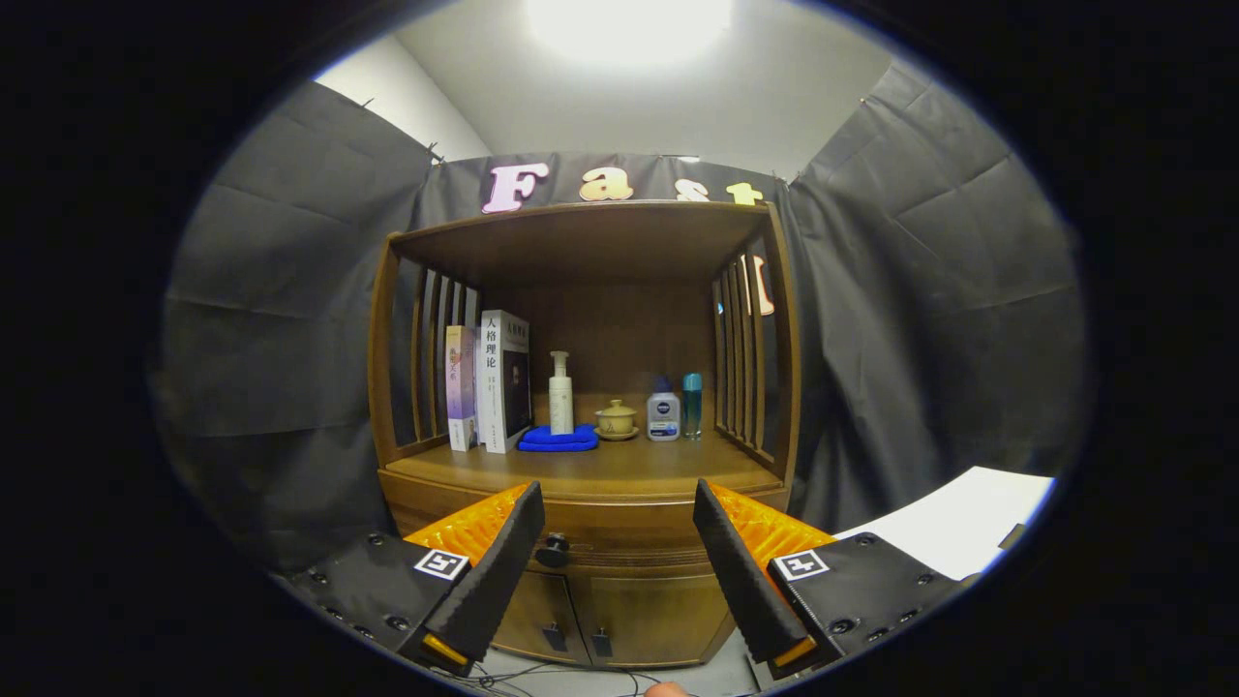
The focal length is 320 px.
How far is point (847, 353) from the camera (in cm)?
90.5
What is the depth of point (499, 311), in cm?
48.7
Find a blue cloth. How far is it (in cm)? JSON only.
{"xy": [539, 437], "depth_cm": 51.5}
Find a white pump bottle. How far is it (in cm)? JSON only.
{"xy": [561, 383], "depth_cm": 57.2}
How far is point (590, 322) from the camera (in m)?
0.685
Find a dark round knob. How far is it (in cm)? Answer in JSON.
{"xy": [553, 555], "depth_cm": 27.4}
